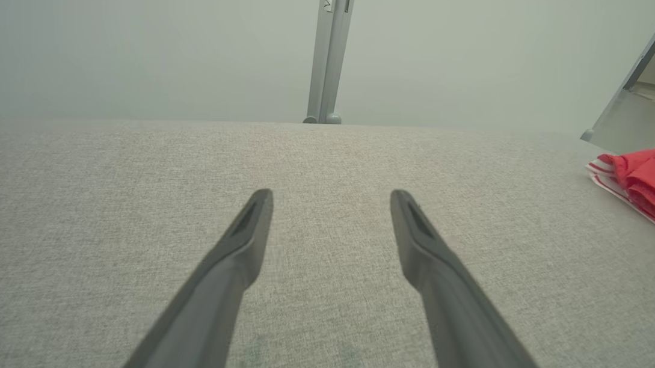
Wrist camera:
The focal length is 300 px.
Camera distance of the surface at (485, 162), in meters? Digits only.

0.352

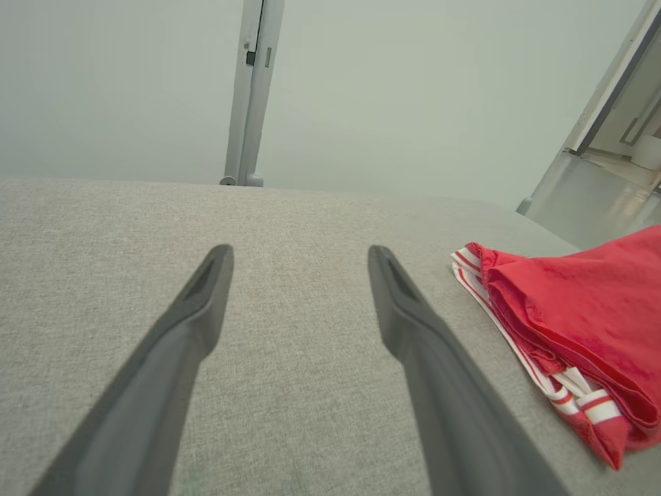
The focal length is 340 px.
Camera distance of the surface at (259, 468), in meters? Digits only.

0.158

